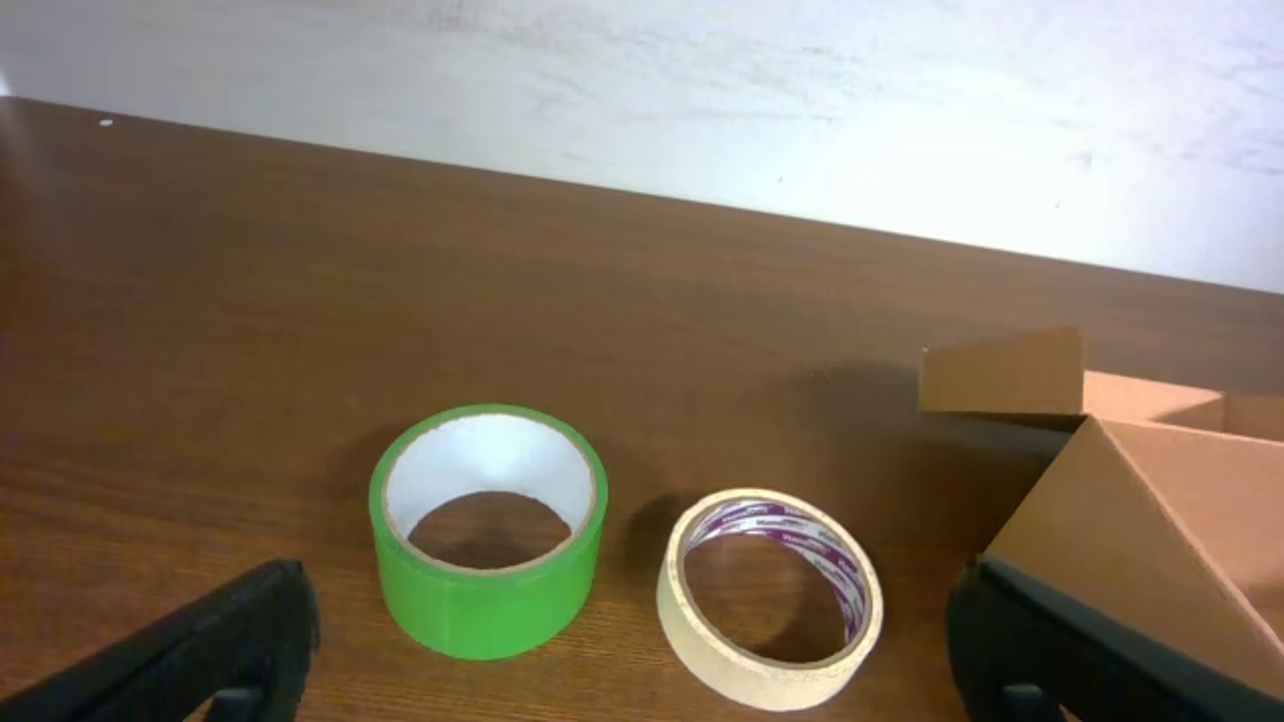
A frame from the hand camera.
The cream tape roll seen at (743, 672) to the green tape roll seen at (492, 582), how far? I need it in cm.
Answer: 9.6 cm
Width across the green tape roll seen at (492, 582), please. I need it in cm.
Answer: 7.8 cm
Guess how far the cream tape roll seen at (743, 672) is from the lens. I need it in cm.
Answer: 23.4 cm
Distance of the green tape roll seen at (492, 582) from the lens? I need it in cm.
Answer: 21.6 cm
